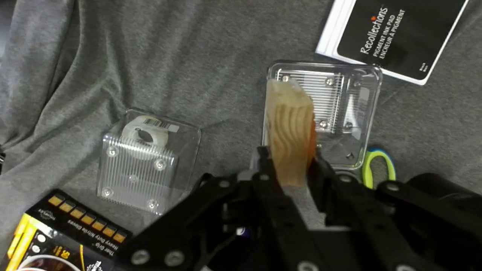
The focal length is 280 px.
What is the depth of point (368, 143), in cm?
35.1
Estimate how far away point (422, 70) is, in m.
0.304
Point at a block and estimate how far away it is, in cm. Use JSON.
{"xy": [292, 131], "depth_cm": 15.3}
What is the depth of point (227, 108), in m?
0.346
